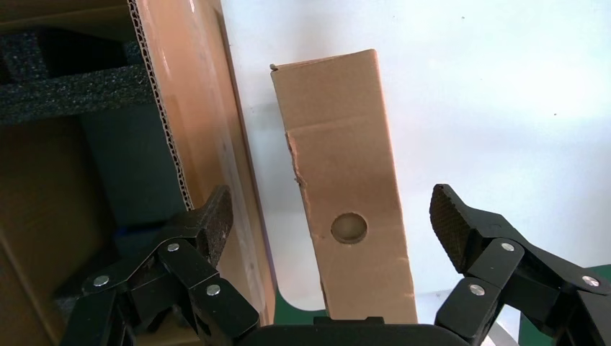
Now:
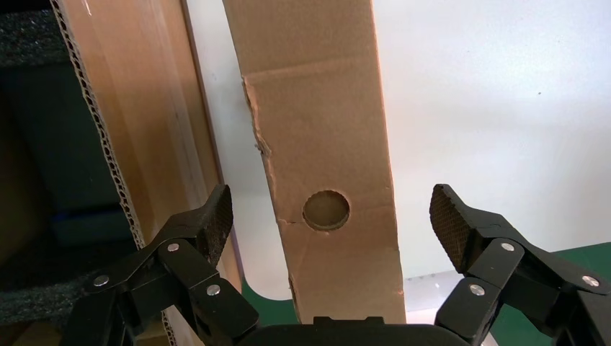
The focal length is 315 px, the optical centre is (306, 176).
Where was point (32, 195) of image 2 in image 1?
[97, 213]
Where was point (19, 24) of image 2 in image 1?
[104, 79]
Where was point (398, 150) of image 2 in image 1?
[418, 170]
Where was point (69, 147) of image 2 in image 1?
[128, 171]
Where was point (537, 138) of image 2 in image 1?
[555, 156]
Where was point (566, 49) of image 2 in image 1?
[578, 73]
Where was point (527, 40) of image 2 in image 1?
[537, 66]
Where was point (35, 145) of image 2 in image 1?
[102, 171]
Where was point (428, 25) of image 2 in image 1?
[441, 59]
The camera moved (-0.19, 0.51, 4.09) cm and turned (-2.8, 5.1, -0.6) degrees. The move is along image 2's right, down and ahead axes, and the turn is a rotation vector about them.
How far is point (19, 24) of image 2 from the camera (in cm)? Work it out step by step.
Match in image 1: (104, 79)
Lens distortion: small
Corrected for the turn = (104, 79) rotated by (2.8, -5.1, 0.6) degrees = (59, 52)
Parallax in x = 59 − 19 = 40 px
Pixels from centre = 59 − 306 = -247 px
Depth = (focal length × move right − pixels from centre × move ahead) / parallax = (315 × (-0.19) − (-247) × 4.09) / 40 = (-59.85 − (-1010.23)) / 40 = 950.38 / 40 = 23.8 cm
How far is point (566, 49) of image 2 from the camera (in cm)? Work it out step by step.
Match in image 1: (578, 73)
Lens distortion: small
Corrected for the turn = (578, 73) rotated by (2.8, -5.1, 0.6) degrees = (537, 66)
Parallax in x = 537 − 566 = -29 px
Pixels from centre = 537 − 306 = 231 px
Depth = (focal length × move right − pixels from centre × move ahead) / parallax = (315 × (-0.19) − 231 × 4.09) / (-29) = (-59.85 − 944.79) / (-29) = -1004.64 / (-29) = 34.6 cm
